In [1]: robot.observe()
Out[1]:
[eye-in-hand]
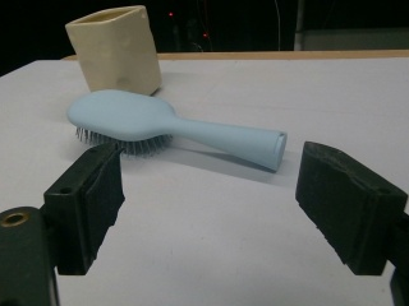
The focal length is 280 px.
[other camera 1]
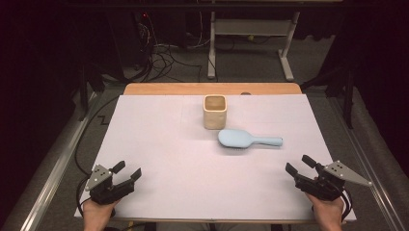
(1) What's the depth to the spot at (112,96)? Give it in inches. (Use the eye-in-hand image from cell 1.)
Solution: around 10.9 inches
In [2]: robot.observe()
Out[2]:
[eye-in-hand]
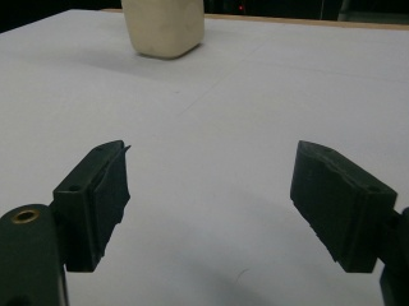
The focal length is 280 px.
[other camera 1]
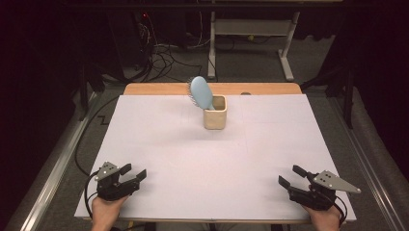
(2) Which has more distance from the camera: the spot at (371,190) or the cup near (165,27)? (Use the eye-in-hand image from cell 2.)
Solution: the cup near (165,27)
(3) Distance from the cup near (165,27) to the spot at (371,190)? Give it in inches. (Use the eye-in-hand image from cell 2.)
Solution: around 11.7 inches
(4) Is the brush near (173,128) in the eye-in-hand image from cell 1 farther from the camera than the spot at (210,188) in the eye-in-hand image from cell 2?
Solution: yes
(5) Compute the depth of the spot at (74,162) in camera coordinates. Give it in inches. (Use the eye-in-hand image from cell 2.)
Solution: around 7.9 inches
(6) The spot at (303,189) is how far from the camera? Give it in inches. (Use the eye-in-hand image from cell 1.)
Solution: around 3.9 inches
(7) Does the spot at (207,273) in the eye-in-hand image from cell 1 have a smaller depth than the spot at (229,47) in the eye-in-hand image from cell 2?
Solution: yes
